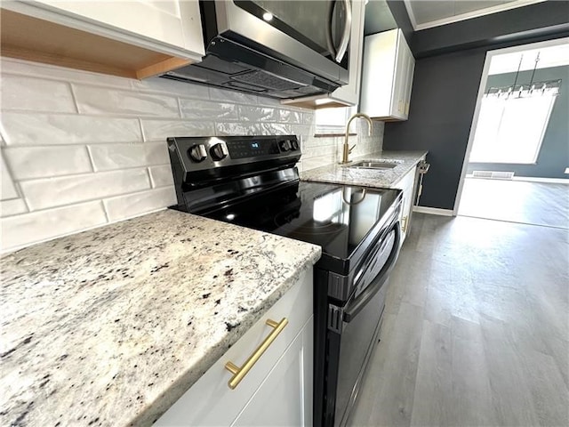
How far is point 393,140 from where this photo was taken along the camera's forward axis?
3607 millimetres

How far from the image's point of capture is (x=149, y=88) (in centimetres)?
75

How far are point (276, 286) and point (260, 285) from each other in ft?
0.09

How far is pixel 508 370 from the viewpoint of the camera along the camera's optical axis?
1162 millimetres

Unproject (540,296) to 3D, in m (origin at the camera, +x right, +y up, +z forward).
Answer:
(1.83, -0.59, 1.66)

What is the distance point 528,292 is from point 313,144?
192cm

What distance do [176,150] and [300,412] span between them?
0.90 m

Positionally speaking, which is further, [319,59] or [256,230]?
[319,59]

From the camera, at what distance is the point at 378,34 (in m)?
2.33

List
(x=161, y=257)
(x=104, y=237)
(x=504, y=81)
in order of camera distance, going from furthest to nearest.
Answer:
(x=504, y=81), (x=104, y=237), (x=161, y=257)

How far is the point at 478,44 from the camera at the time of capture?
267 centimetres

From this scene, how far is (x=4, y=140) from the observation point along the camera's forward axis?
52 centimetres

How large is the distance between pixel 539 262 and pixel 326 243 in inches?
105

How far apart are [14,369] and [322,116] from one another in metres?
1.89

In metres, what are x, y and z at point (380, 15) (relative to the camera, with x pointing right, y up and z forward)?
(0.83, 1.70, 1.99)

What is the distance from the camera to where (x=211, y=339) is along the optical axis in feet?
0.98

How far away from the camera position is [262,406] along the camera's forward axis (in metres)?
0.48

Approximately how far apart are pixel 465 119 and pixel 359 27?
2.68m

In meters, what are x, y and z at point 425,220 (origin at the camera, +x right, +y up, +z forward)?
(1.98, -0.09, 3.25)

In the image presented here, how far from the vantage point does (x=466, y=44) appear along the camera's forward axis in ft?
8.86

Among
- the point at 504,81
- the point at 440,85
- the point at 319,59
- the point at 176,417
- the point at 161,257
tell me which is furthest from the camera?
the point at 504,81

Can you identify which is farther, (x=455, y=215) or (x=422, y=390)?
(x=455, y=215)

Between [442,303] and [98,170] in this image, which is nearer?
[98,170]
